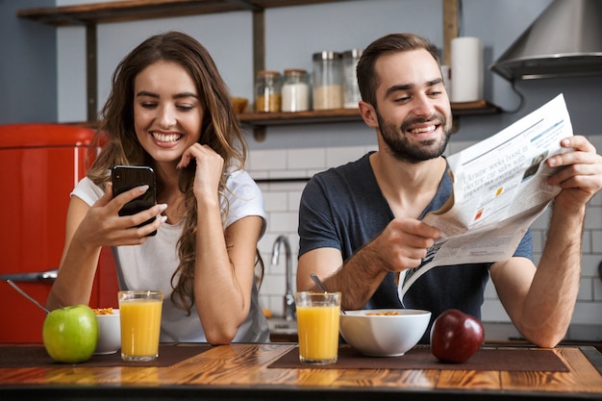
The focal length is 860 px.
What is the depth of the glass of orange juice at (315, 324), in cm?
167.5
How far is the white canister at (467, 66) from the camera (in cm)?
380.1
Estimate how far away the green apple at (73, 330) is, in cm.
172.9
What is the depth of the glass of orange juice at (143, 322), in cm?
174.8
